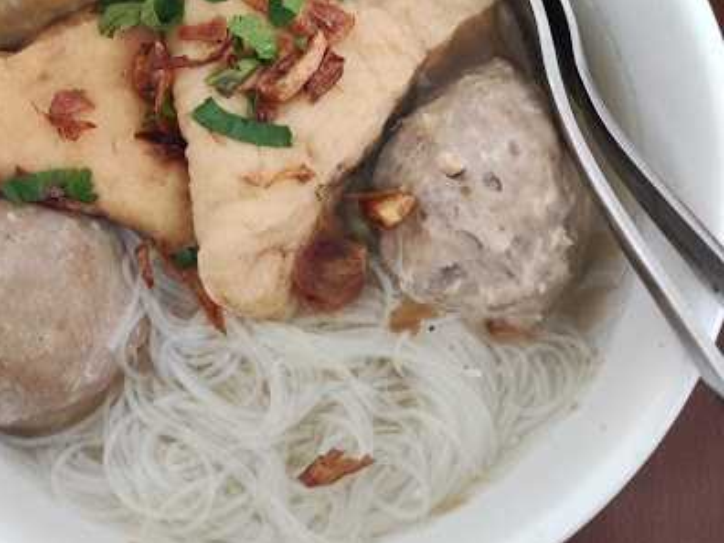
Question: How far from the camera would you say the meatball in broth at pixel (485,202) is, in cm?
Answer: 31.7 centimeters

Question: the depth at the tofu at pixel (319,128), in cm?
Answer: 32.0 centimeters

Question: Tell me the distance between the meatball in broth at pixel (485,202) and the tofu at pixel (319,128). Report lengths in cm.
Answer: 3.4 centimeters

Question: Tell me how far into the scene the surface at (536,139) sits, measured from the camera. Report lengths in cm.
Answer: 32.1 centimeters

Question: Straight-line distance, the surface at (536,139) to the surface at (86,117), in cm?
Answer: 8.5 centimeters

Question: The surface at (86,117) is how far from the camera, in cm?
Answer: 32.6 centimeters

